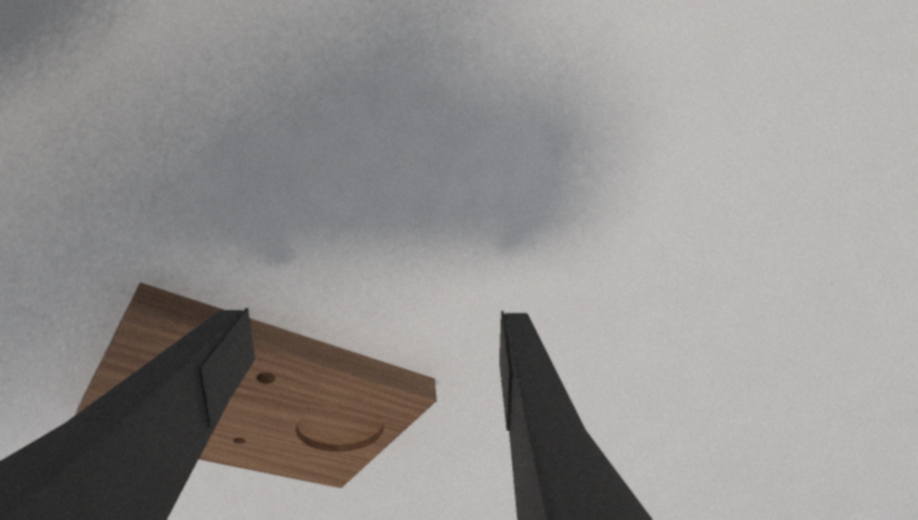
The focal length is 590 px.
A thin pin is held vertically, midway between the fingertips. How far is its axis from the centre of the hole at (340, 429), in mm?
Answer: 97
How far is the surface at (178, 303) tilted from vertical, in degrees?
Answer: 0
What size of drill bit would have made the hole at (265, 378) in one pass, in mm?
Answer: 7
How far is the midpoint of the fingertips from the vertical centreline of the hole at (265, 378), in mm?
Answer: 71
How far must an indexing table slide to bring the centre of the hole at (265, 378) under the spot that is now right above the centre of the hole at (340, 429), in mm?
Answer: 43
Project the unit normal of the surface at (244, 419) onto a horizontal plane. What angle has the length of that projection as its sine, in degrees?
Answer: 0
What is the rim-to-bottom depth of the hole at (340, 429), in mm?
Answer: 3
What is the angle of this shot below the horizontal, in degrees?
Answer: 46
